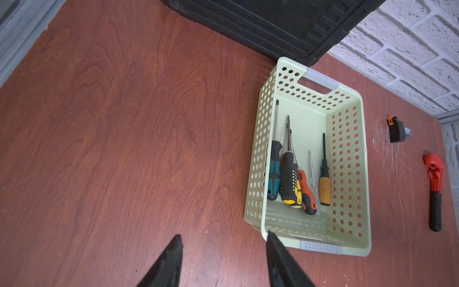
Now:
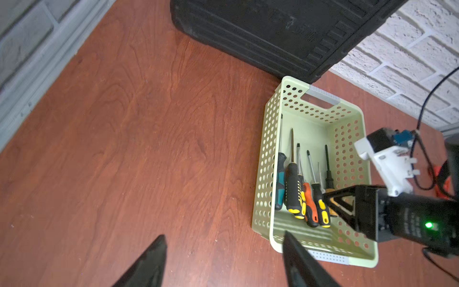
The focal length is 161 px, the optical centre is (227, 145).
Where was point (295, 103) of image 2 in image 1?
[292, 88]
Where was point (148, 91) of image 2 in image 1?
[131, 74]
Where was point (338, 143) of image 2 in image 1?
[335, 131]
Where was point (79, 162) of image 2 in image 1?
[54, 151]
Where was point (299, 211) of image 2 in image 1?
[293, 201]
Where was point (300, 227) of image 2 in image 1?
[293, 218]
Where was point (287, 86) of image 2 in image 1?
[283, 68]
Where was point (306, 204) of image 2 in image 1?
[301, 192]
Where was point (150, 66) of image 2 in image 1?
[132, 45]
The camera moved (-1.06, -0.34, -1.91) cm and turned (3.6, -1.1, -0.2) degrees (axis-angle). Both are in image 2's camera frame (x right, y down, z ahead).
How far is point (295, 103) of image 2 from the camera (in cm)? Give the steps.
In image 1: (292, 88)
Lens distortion: small
With the camera's turn undone = (292, 88) rotated by (-3.6, 1.1, 0.2) degrees = (294, 99)
Shift in y = 99 − 103 = -4 px, too small to triangulate
Depth ≈ 38.1 cm
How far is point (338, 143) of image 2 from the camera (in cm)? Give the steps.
In image 1: (335, 131)
Lens distortion: small
With the camera's turn undone = (335, 131) rotated by (-3.6, 1.1, 0.2) degrees = (339, 141)
Shift in y = 141 − 143 = -2 px, too small to triangulate
Depth ≈ 39.7 cm
